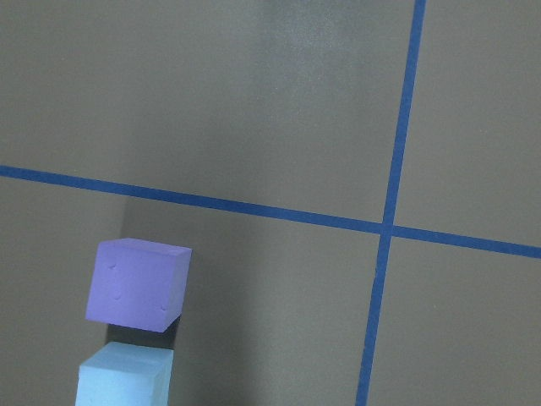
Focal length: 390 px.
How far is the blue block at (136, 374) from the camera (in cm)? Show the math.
Real size ≈ 7.6 cm
Endpoints: (79, 374), (170, 374)
Size in pixels = 170 − 79 = 91 px
Depth = focal length × real size / size in pixels = 390 × 7.6 / 91 = 32.6 cm
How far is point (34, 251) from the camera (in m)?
0.363
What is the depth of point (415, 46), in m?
0.367
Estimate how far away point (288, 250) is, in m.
0.362
